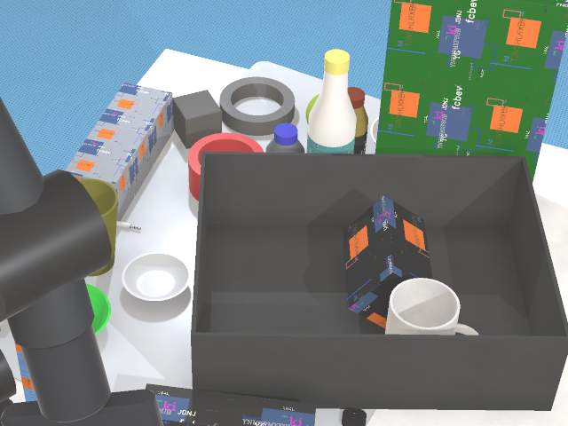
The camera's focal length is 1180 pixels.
> distance camera the box seen at (382, 256)
Approximately 1.35 meters
> Need depth of the bowl seen at (156, 276) from the camera.
Approximately 1.45 meters
> Which is at a greater distance from the camera, point (98, 106) or point (188, 126)?
Point (98, 106)
> Check which of point (527, 187) and point (245, 335) is farther from the camera.
Point (527, 187)
> Find the distance between point (548, 224) and the camera.
Approximately 1.55 meters
> depth of point (421, 388)
Approximately 1.29 meters
> If you stretched a string from point (98, 106) straight to the box seen at (382, 256), how long would it be?
Approximately 1.82 meters
